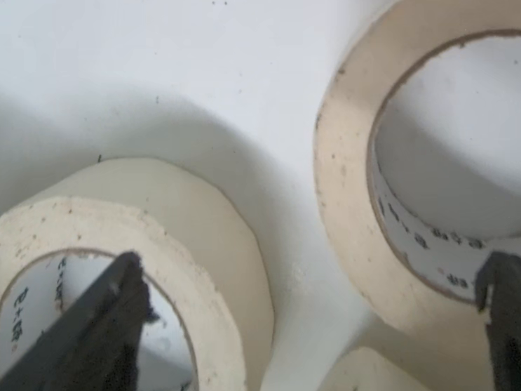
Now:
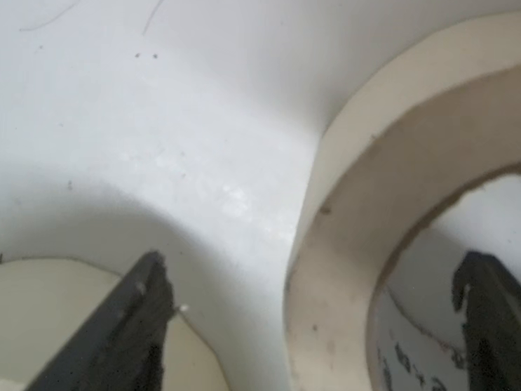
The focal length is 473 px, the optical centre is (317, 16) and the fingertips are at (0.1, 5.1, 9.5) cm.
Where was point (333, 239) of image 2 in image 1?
[346, 91]
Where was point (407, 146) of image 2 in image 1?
[392, 27]
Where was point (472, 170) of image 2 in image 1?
[433, 43]
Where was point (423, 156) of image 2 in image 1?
[402, 35]
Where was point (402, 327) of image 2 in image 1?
[395, 200]
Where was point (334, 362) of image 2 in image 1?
[345, 181]
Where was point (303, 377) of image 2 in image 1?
[325, 194]
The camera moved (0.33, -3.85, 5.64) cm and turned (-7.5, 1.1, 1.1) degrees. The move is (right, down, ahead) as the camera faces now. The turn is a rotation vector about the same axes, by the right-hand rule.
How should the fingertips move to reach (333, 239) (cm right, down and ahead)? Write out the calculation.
Match in image 1: (346, 91)
Lens distortion: small
Without the rotation = (346, 91) rotated by (7.5, -1.1, -1.1) degrees = (337, 28)
Parallax in y = 28 − 239 = -211 px
Pixels from centre = 28 − 16 = 12 px
Depth = (focal length × move down − pixels from centre × move ahead) / parallax = (473 × (-3.85) − 12 × 5.64) / (-211) = (-1821.05 − 67.68) / (-211) = -1888.73 / (-211) = 9.0 cm
Right of the camera ≈ 0.3 cm
Down from the camera ≈ 3.9 cm
Offset = (right, down, depth) − fingertips = (0.3, 3.9, 9.0) − (0.1, 5.1, 9.5) = (0.2, -1.2, -0.5) cm
Between the fingers? maybe
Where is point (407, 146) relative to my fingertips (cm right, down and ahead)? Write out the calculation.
Match in image 1: (392, 27)
Lens distortion: small
Without the rotation = (392, 27) rotated by (7.5, -1.1, -1.1) degrees = (383, -36)
Parallax in y = -36 − 146 = -182 px
Pixels from centre = -36 − 16 = -52 px
Depth = (focal length × move down − pixels from centre × move ahead) / parallax = (473 × (-3.85) − (-52) × 5.64) / (-182) = (-1821.05 − (-293.28)) / (-182) = -1527.77 / (-182) = 8.4 cm
Right of the camera = (x − centre x) × depth / focal length = (407 − 317) × 8.4 / 473 = 1.6 cm
Down from the camera = (y − centre y) × depth / focal length = (146 − 16) × 8.4 / 473 = 2.3 cm
Offset = (right, down, depth) − fingertips = (1.6, 2.3, 8.4) − (0.1, 5.1, 9.5) = (1.5, -2.8, -1.1) cm
Between the fingers? no
